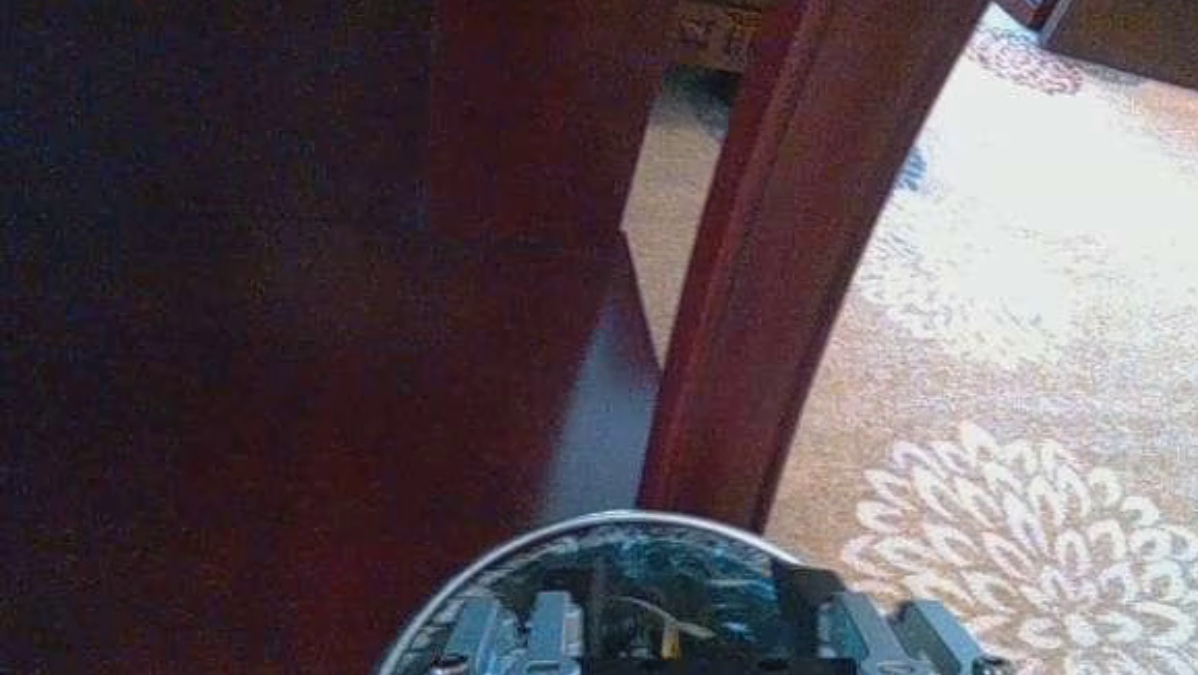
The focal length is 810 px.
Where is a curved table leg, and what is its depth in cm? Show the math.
Location: (826, 166)
Edge pixels: (724, 147), (879, 217)
Span in pixels = √((879 − 724)² + (217 − 147)²) = 170 px
Physical span ≈ 7.0 cm
Depth = focal length × physical span / span in pixels = 810 × 7.0 / 170 = 33.4 cm
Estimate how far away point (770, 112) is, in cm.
29.8
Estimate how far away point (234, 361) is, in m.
0.577
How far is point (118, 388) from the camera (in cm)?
53.9
